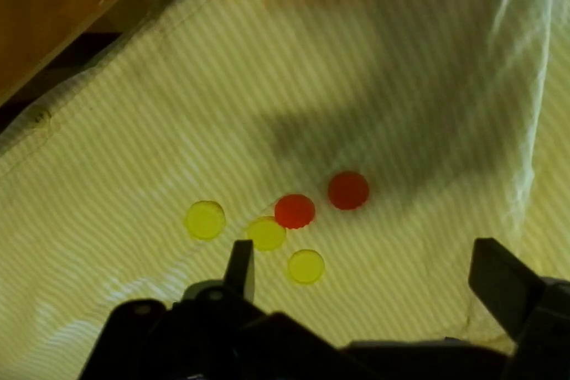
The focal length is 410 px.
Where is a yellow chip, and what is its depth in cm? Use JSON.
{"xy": [205, 222], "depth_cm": 33.1}
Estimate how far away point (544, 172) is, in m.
0.287
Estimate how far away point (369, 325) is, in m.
0.371
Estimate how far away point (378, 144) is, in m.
0.299
